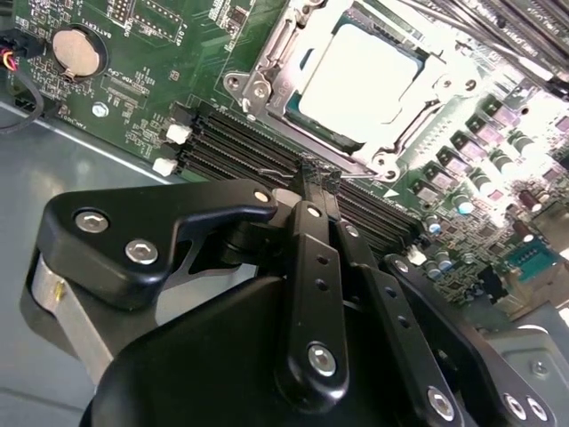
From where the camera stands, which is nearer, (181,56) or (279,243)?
(279,243)

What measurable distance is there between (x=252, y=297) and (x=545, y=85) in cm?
16.4

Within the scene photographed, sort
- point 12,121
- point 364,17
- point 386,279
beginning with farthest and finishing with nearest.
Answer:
point 12,121 > point 364,17 > point 386,279

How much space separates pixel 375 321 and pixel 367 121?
10.8 cm

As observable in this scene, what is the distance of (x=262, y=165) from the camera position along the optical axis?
18.8cm

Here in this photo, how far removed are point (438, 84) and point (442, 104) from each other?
0.42 inches

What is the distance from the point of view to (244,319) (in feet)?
0.24

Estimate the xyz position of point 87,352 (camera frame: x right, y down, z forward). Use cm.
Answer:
(-3.7, 2.7, 6.7)

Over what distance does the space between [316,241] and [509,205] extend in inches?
6.09

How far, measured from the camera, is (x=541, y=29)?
14.4 centimetres

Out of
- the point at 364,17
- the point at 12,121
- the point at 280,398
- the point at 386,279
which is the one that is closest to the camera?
the point at 280,398

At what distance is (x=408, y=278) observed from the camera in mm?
111

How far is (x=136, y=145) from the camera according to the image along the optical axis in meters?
0.19

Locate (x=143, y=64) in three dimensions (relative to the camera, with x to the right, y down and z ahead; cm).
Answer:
(-6.4, -6.8, 16.2)

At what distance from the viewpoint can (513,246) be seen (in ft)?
0.71

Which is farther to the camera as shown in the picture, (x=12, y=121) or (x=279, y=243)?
(x=12, y=121)

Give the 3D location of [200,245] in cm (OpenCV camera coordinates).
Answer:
(-2.3, 0.9, 9.9)

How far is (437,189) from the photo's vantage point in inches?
7.53

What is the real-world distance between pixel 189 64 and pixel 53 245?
0.389 ft

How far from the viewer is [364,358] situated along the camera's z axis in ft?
0.25

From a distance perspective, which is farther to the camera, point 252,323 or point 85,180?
point 85,180

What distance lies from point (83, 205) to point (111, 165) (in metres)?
0.12

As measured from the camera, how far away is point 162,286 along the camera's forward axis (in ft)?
0.24
